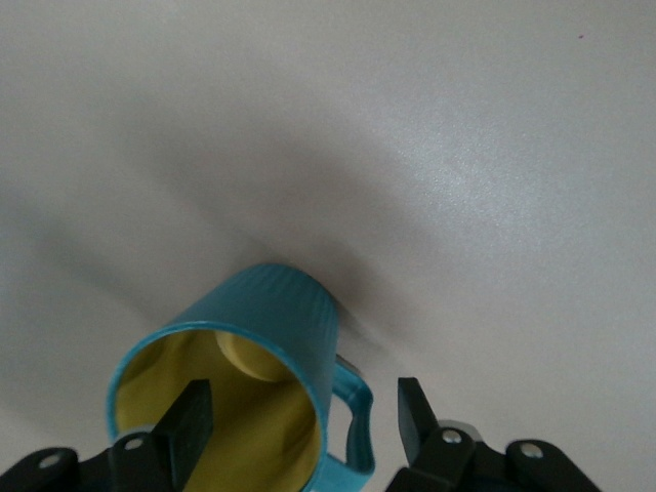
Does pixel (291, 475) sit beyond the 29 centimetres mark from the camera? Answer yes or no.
No.
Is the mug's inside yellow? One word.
Yes
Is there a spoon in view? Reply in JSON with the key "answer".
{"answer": "no"}
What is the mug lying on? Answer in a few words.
a pale, plain surface
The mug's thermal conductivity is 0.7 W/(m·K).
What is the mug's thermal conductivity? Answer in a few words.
0.7 W/(m·K)
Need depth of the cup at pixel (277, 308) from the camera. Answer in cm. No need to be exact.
Approximately 17 centimetres.
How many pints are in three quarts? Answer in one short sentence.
There are six pints in three quarts.
